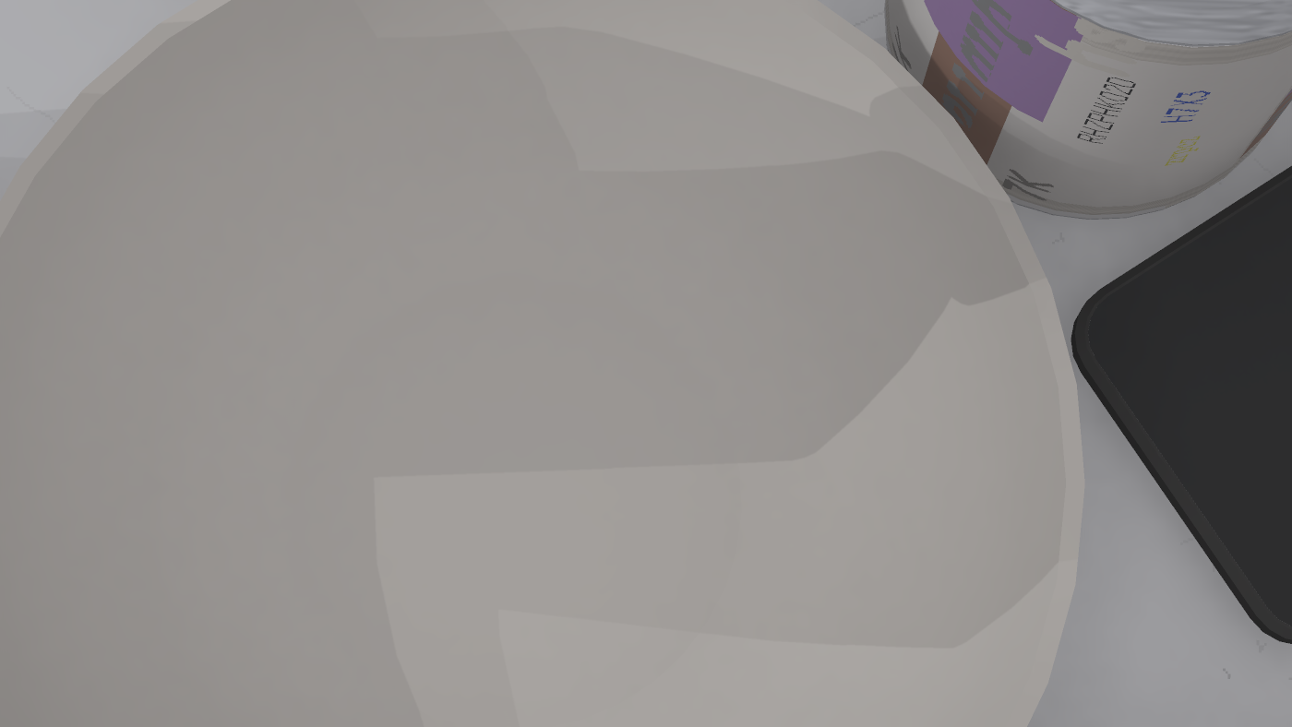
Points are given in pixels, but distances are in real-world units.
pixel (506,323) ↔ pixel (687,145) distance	4.5 cm
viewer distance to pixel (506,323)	50.5 cm
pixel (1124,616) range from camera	49.9 cm
